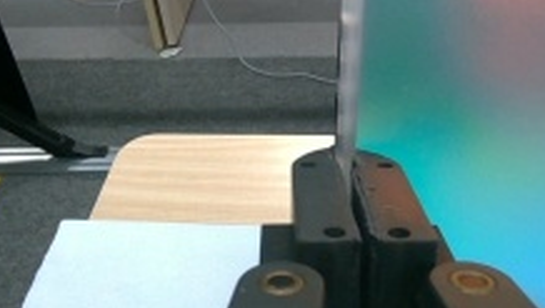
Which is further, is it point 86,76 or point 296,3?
point 296,3

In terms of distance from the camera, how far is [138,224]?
0.298 meters

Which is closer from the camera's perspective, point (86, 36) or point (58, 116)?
point (58, 116)

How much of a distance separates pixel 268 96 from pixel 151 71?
358 millimetres

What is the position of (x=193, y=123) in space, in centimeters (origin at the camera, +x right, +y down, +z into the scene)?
(-19.6, -7.5, 137.2)

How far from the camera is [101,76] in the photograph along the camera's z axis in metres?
1.539

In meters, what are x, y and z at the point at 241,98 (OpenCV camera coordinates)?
(-0.081, -0.145, 1.440)

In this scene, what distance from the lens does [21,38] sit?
170.0cm

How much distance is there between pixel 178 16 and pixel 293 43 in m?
0.372

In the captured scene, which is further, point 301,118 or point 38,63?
point 38,63

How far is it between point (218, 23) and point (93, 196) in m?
0.774

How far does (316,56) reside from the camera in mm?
1581

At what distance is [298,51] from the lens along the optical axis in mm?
1600

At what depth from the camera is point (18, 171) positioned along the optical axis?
4.132 ft

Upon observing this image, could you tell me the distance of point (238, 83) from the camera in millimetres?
1491

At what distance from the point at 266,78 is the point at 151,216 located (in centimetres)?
120.6

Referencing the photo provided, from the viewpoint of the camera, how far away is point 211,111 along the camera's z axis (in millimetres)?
1409

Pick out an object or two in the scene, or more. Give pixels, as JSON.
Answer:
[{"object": "phone case", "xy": [543, 108]}]
